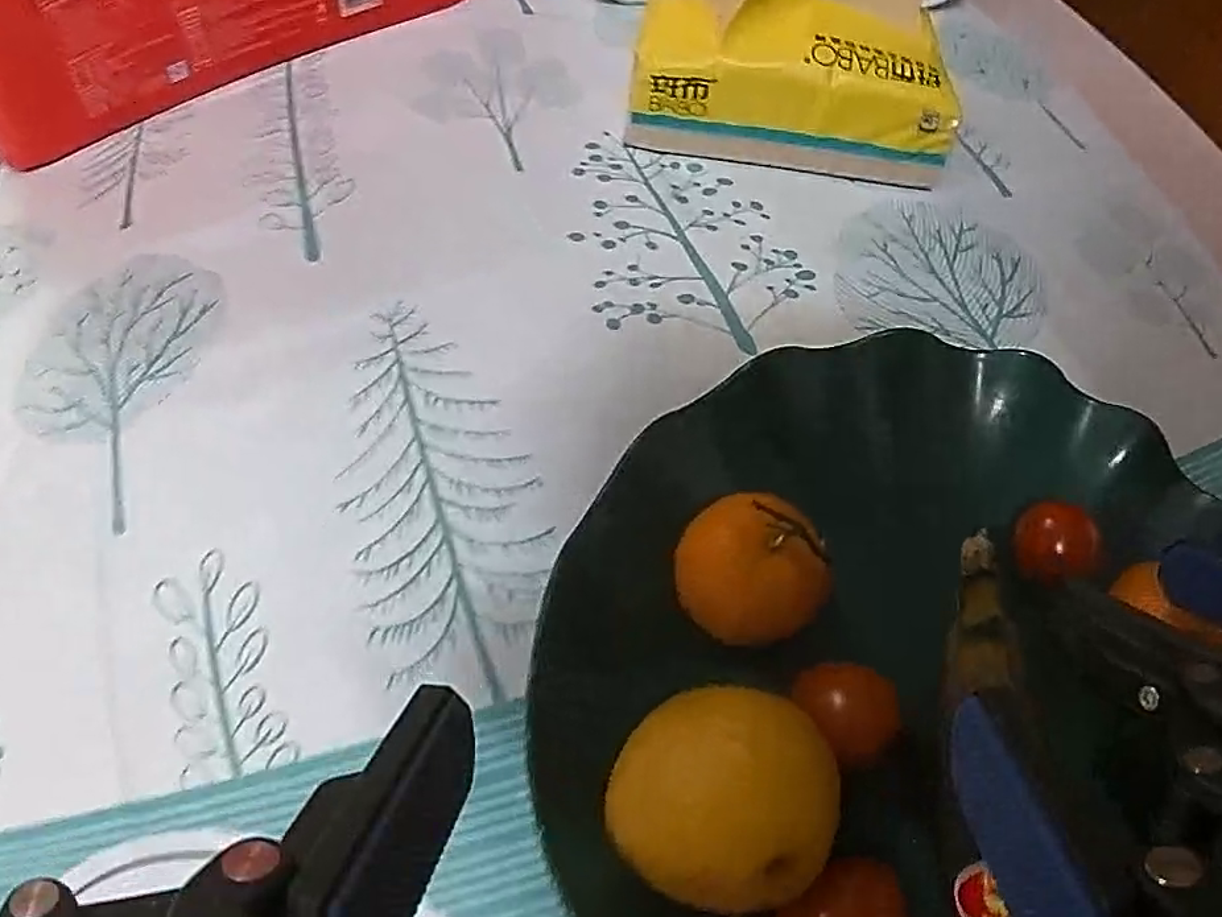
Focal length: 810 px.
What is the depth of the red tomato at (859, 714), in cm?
20.4
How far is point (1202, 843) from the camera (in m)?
0.098
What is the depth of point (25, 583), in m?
0.199
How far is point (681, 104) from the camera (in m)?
0.296
